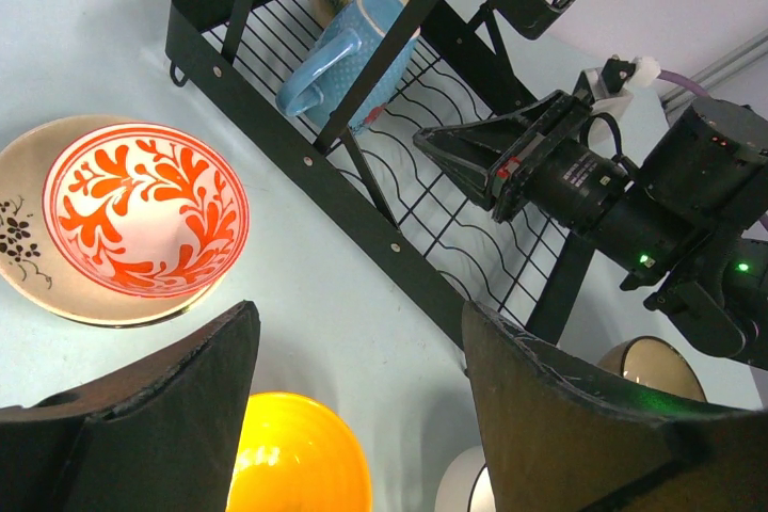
[request] If a person carried the tan bowl at 644,360 to the red-patterned bowl at 145,200, would they be moving it farther from the camera or closer to the camera?
(1) closer
(2) farther
[reply] 1
[request] To get the red-patterned bowl at 145,200 over to the tan bowl at 644,360, would it have to go right or left in the image?
(1) left
(2) right
[reply] 2
[request] Which side of the image would the blue mug move toward on its way to the cream round plate at 32,266, the left or the right?
(1) right
(2) left
[reply] 2
[request] When the cream round plate at 32,266 is moved to the tan bowl at 644,360, is the motion up or down in the image?
(1) down
(2) up
[reply] 1
[request] To get to the blue mug, does the cream round plate at 32,266 need to travel up or down in the frame?
(1) down
(2) up
[reply] 2
